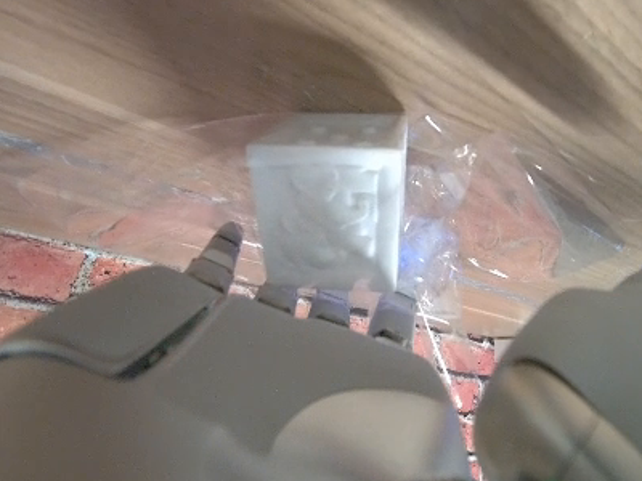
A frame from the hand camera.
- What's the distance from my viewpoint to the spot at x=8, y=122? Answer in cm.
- about 22.4 centimeters
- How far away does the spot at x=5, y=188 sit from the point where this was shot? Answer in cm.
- about 32.2 centimeters
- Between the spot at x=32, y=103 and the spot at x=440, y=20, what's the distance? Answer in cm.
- about 20.4 centimeters
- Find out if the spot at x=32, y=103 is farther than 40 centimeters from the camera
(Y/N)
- N
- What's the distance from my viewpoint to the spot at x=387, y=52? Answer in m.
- about 0.134 meters
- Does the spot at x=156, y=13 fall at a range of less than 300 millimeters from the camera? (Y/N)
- Y
